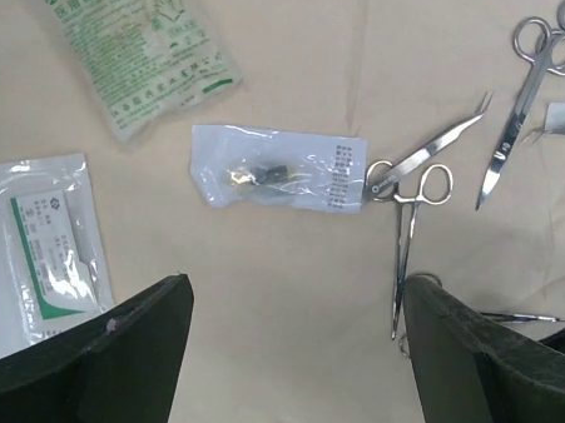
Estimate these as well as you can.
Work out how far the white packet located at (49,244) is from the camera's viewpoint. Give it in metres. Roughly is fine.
0.32 m.

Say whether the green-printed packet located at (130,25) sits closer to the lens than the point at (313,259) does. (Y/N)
Y

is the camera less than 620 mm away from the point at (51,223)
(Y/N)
Y

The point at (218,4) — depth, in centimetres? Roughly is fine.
Its depth is about 31 cm.

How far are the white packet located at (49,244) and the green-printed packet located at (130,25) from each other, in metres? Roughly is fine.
My estimate is 0.14 m.

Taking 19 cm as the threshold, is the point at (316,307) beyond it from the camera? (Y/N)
Y

